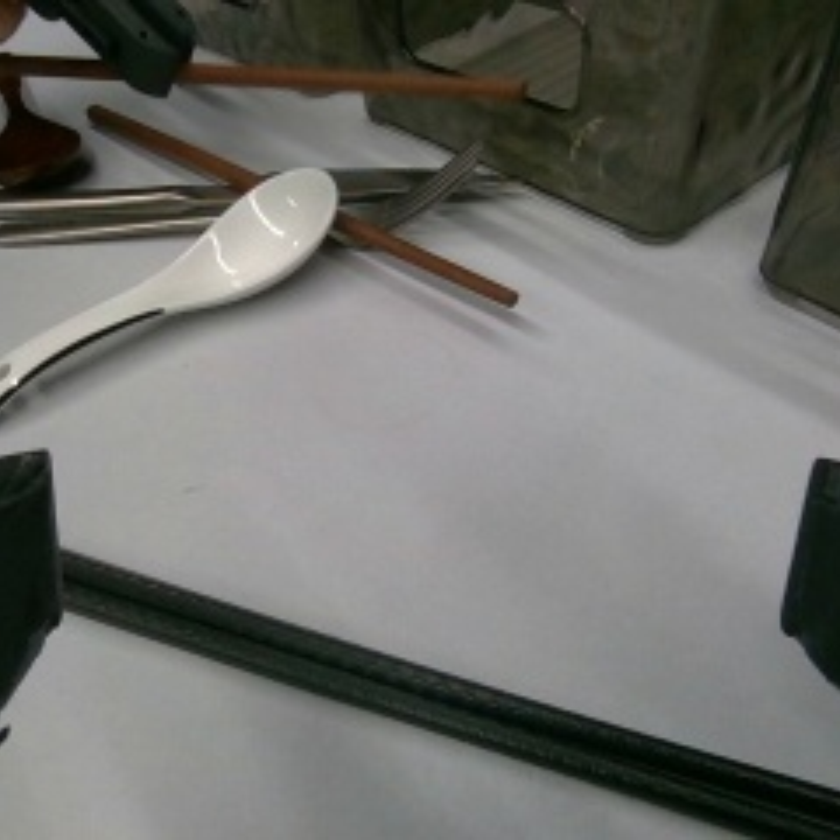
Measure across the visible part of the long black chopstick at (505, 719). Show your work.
Real span ≈ 1.0 cm
Endpoints: (496, 752), (512, 698)
Apparent span = √((512 - 496)² + (752 - 698)²) = 56 px
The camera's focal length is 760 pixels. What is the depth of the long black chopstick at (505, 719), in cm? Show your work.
Distance from the camera = focal length · real span / apparent span = 760 · 1.0 / 56 = 13.6 cm
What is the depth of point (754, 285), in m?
0.211
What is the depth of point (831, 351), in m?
0.189
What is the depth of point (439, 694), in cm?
14.5
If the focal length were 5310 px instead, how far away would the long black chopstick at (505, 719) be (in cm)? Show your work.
Distance from the camera = focal length · real span / apparent span = 5310 · 1.0 / 56 = 94.8 cm
